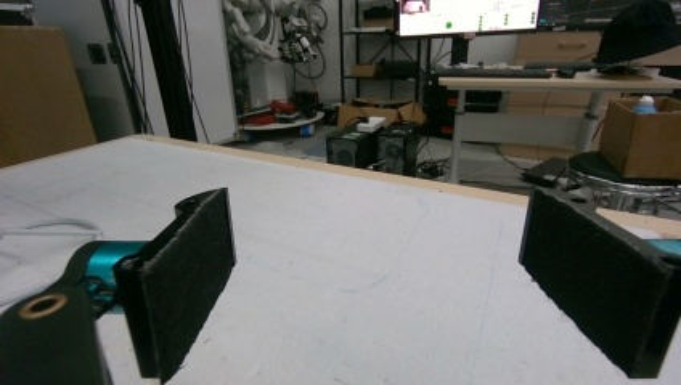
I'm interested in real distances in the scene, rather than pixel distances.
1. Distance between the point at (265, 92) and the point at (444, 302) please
2977 millimetres
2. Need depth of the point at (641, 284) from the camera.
63 millimetres
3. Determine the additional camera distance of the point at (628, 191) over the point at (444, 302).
720 millimetres
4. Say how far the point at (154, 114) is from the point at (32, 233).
1840 millimetres
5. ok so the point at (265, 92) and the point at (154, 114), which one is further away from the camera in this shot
the point at (265, 92)
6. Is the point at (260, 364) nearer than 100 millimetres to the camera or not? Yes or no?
no
